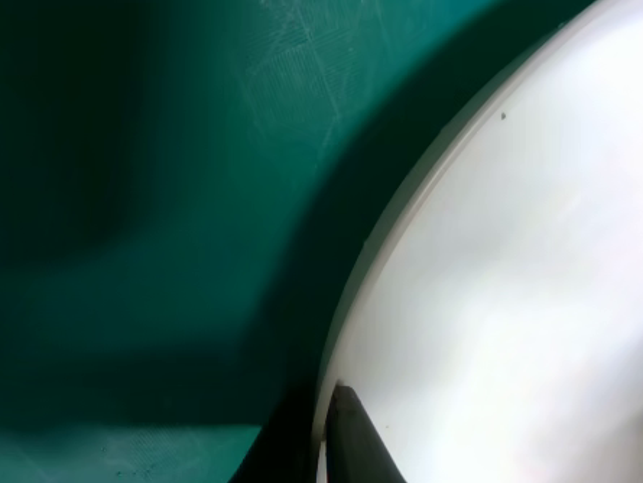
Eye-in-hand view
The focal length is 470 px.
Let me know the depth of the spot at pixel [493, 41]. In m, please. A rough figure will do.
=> 0.08 meters
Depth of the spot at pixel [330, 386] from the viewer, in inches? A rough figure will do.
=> 4 inches
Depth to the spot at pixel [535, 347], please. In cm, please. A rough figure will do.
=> 11 centimeters
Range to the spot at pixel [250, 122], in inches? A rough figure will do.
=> 3 inches
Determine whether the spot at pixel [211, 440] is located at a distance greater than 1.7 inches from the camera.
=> yes
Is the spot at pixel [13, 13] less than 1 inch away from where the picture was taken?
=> no
